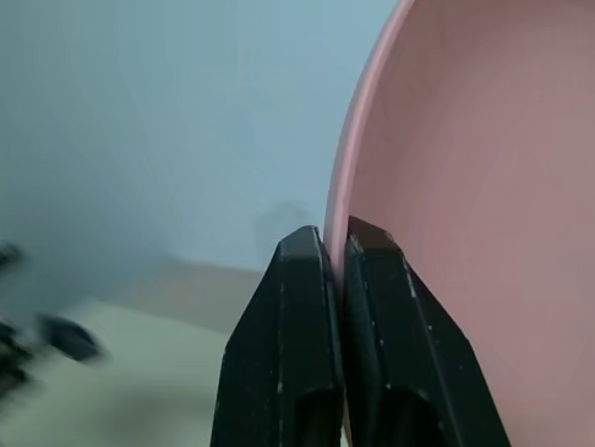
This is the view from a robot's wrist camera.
(1) Give the depth of the pink plate @ (511,191) relative to the camera. Give it in mm. No need to be exact.
Solution: Approximately 131 mm
(2) Where along the depth axis is the spot at pixel (355,238), counting from the camera? Give it in mm. No need to be exact.
Solution: Approximately 80 mm
(3) distance from the pink plate @ (511,191) to the spot at pixel (561,252)? Give it in mm. No need to be exact.
Solution: Approximately 27 mm
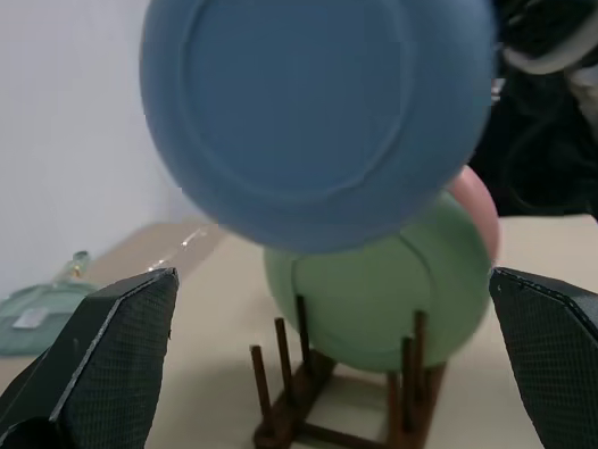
(4) Give the depth of the flat pale green packet @ (24,316) relative to the camera. Give it in mm. No need to be exact.
Solution: Approximately 532 mm
(5) Where along the depth axis is the spot at pixel (481,207), counting from the camera? Give it in mm. No need to be exact.
Solution: Approximately 373 mm
(6) distance from the flat pale green packet @ (24,316) to the spot at pixel (345,426)? Give it in mm. No need to be exact.
Solution: Approximately 420 mm
